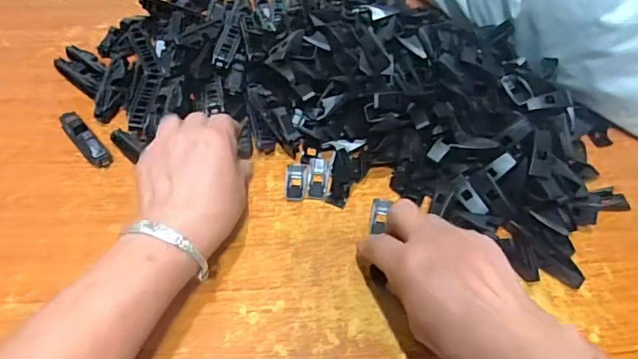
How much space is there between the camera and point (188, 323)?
1.173 ft

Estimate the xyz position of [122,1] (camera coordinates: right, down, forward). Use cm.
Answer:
(-24.9, -22.7, 62.8)

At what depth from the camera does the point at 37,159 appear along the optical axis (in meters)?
0.452

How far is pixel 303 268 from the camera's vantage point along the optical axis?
1.287ft

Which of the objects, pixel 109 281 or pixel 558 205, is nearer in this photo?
pixel 109 281

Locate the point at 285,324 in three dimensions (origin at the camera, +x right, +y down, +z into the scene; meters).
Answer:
(-0.025, 0.106, 0.362)

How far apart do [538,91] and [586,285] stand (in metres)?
0.172

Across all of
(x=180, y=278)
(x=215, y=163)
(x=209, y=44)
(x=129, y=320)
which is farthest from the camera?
(x=209, y=44)

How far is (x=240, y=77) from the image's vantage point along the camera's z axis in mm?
482

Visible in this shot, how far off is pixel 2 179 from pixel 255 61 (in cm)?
25.5

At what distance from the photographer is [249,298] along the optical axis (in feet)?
1.226

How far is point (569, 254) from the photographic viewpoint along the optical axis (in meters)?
0.405

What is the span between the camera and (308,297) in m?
0.377

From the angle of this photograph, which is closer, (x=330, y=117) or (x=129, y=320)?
(x=129, y=320)

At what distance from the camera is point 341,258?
40.2 centimetres

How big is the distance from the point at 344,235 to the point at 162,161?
158 mm

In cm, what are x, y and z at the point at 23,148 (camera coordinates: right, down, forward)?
(-27.5, -2.9, 46.1)

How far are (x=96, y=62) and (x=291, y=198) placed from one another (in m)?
0.259

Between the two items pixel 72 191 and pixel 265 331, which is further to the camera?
pixel 72 191

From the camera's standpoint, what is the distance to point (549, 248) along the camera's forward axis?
0.407m

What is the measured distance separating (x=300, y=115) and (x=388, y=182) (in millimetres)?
105

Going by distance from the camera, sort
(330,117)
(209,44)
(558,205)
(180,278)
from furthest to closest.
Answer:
(209,44) > (330,117) > (558,205) > (180,278)

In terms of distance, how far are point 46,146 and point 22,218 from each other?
3.15 inches
